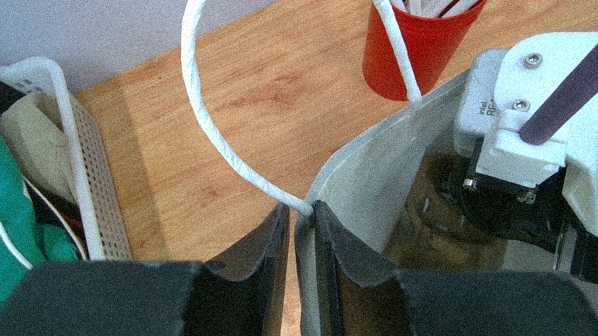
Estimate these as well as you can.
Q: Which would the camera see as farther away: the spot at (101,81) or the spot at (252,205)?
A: the spot at (101,81)
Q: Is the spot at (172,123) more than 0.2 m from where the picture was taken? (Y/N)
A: Y
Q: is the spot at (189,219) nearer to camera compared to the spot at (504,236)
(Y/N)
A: N
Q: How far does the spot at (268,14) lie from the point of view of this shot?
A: 0.466 m
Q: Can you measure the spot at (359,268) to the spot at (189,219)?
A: 0.373 m
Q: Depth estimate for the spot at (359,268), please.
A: 0.071 m
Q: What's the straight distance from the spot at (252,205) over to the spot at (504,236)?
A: 0.277 m
